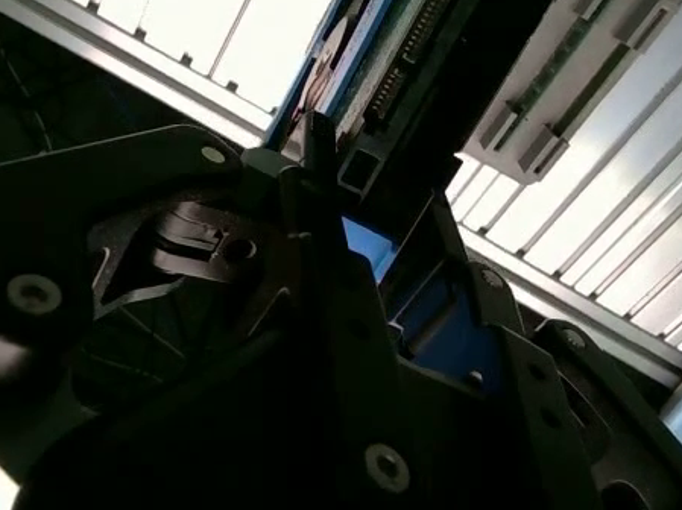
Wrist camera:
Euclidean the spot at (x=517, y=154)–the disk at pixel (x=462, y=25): 357 millimetres.
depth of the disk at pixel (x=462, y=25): 121 millimetres.
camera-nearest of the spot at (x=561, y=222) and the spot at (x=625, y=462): The spot at (x=625, y=462).
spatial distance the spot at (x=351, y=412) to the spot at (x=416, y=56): 81 millimetres.
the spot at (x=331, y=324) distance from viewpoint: 85 millimetres.
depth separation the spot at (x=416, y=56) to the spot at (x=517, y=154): 335 millimetres.
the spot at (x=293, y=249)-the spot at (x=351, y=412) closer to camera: The spot at (x=351, y=412).
